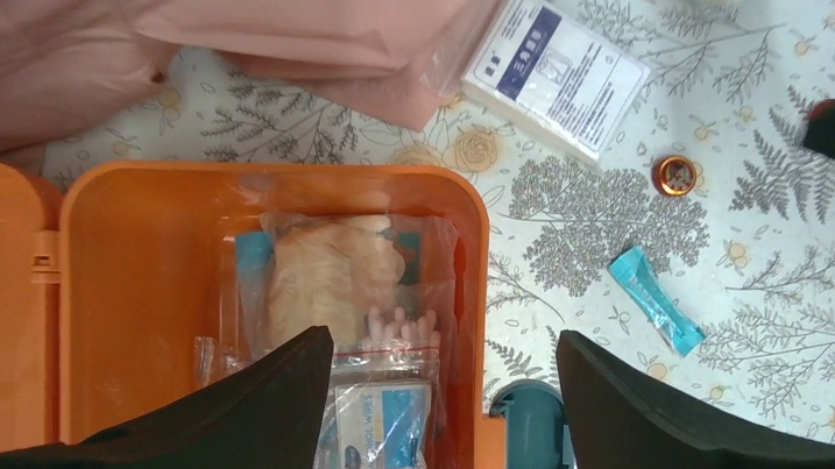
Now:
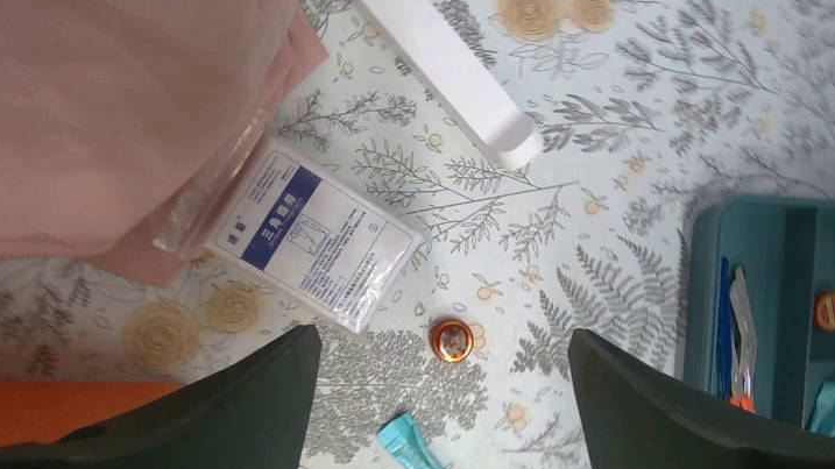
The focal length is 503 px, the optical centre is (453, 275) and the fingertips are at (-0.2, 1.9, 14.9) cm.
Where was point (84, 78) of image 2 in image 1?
out of view
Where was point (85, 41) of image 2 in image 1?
out of view
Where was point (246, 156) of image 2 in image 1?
[494, 1]
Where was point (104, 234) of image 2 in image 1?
[411, 42]
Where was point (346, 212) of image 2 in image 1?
[585, 46]
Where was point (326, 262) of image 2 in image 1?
[570, 90]
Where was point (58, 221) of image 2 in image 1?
[383, 18]
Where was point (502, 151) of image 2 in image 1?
out of view
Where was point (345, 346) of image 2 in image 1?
[575, 184]
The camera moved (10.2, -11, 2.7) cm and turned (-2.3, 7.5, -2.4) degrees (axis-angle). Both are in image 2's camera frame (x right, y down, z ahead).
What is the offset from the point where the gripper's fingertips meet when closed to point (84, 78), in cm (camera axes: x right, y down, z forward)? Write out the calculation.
Match in image 1: out of view, so can't triangulate
Depth by eye ≈ 14.8 cm
Right of the camera ≈ -11.0 cm
Down from the camera ≈ -5.9 cm
Offset = (right, down, depth) − fingertips = (-11.0, -5.9, 14.8) − (-0.2, 1.9, 14.9) = (-10.8, -7.8, -0.1) cm
Would closing now pinch that exact spot? no
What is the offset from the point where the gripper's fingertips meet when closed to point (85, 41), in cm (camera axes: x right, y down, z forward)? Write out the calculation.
Match in image 1: out of view, so can't triangulate
Depth by eye ≈ 13.7 cm
Right of the camera ≈ -10.2 cm
Down from the camera ≈ -6.5 cm
Offset = (right, down, depth) − fingertips = (-10.2, -6.5, 13.7) − (-0.2, 1.9, 14.9) = (-10.0, -8.4, -1.2) cm
Would closing now pinch that exact spot? no
